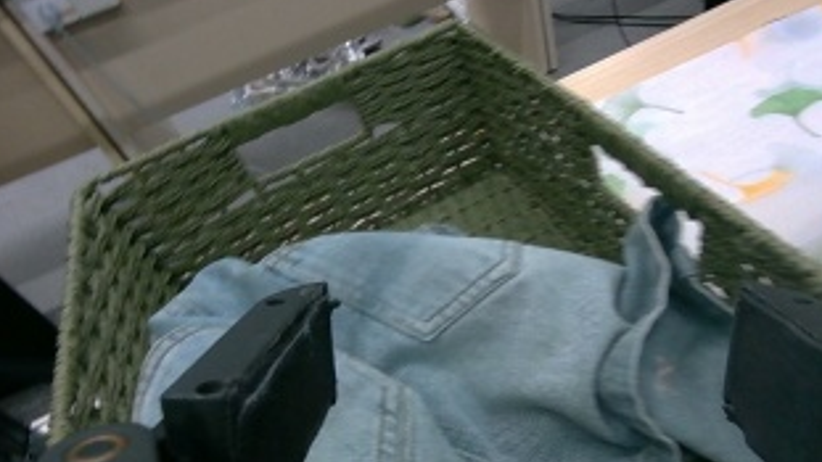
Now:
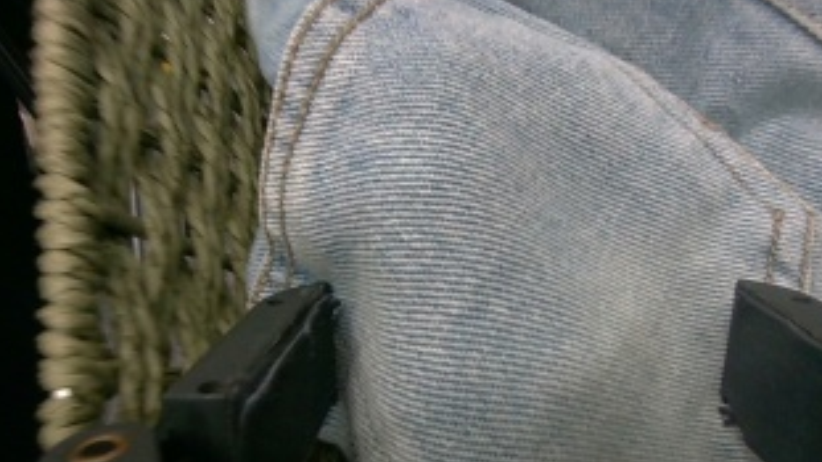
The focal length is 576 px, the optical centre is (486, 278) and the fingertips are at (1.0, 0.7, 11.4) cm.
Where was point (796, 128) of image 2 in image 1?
[409, 369]
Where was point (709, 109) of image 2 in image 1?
[370, 367]
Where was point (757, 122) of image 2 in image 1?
[397, 369]
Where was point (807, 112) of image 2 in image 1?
[416, 362]
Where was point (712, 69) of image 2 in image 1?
[367, 349]
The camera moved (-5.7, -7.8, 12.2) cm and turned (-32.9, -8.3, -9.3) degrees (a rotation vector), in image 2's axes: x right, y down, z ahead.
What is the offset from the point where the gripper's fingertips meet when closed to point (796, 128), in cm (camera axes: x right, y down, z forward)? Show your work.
In image 1: (409, 369)
Lens distortion: small
With the camera's turn undone = (409, 369) rotated by (32.9, 8.3, 9.3) degrees = (506, 16)
Shift in x = 506 - 796 = -290 px
Pixels from centre = 506 - 486 = 20 px
Depth = (focal length * move right - pixels from centre * move ahead) / shift = (576 * (-5.7) - 20 * 12.2) / (-290) = (-3283.2 - 244) / (-290) = -3527.2 / (-290) = 12.2 cm
Right of the camera = (x - centre x) * depth / focal length = (796 - 486) * 12.2 / 576 = 6.6 cm
Down from the camera = (y - centre y) * depth / focal length = (128 - 278) * 12.2 / 576 = -3.2 cm
From the fingertips = (right, down, depth) - fingertips = (6.6, -3.2, 12.2) - (1.0, 0.7, 11.4) = (5.6, -3.9, 0.8) cm
If I closed now, would that point be between the fingertips? no
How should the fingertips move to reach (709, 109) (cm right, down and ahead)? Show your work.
In image 1: (370, 367)
Lens distortion: small
With the camera's turn undone = (370, 367) rotated by (32.9, 8.3, 9.3) degrees = (466, 7)
Shift in x = 466 - 709 = -243 px
Pixels from centre = 466 - 486 = -20 px
Depth = (focal length * move right - pixels from centre * move ahead) / shift = (576 * (-5.7) - (-20) * 12.2) / (-243) = (-3283.2 - (-244)) / (-243) = -3039.2 / (-243) = 12.5 cm
Right of the camera = (x - centre x) * depth / focal length = (709 - 486) * 12.5 / 576 = 4.8 cm
Down from the camera = (y - centre y) * depth / focal length = (109 - 278) * 12.5 / 576 = -3.7 cm
From the fingertips = (right, down, depth) - fingertips = (4.8, -3.7, 12.5) - (1.0, 0.7, 11.4) = (3.8, -4.4, 1.1) cm
If I closed now, would that point be between the fingertips? no
